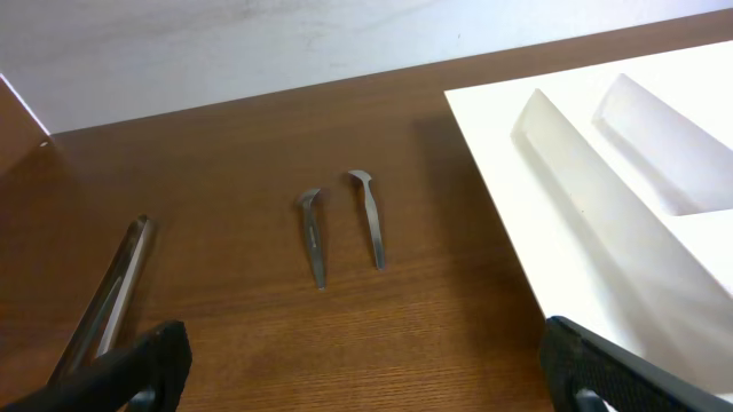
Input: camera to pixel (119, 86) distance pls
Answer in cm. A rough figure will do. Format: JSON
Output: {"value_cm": 58}
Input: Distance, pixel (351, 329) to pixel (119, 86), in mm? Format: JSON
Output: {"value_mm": 571}
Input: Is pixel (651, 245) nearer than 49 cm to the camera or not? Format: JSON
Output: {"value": true}
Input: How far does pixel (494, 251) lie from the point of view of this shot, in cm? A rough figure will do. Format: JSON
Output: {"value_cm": 29}
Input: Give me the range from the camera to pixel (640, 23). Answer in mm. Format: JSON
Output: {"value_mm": 559}
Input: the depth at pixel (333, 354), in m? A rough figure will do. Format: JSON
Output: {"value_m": 0.25}
